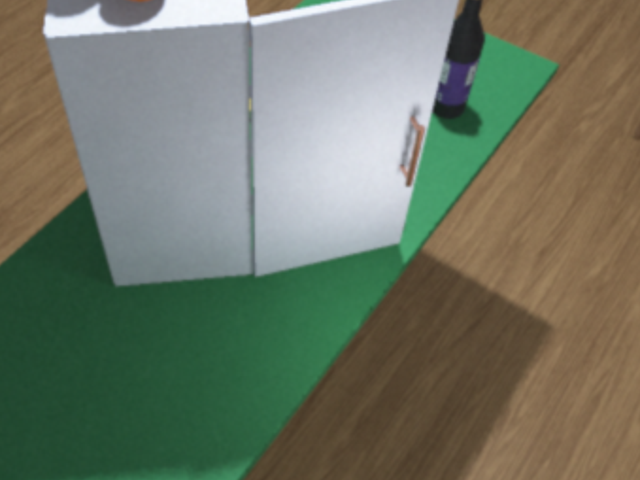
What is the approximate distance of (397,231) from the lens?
1373mm

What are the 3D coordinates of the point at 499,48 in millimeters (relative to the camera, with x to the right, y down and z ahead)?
(391, -424, 1722)

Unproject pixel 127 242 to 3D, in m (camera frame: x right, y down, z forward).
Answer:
(-0.310, 0.005, 1.221)

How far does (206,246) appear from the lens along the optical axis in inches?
49.75

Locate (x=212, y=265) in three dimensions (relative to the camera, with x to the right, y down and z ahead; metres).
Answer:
(-0.184, 0.043, 1.313)

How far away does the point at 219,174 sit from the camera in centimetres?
111.7

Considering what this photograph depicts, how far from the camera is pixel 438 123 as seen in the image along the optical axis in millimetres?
1582

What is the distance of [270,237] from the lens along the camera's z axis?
4.143 ft

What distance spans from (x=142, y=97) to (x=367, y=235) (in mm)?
524

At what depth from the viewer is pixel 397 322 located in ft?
7.892

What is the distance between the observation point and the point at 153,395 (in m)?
1.216

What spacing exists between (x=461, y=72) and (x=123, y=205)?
0.713m

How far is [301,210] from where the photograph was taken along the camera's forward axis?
1229mm

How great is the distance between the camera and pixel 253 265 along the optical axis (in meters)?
1.335
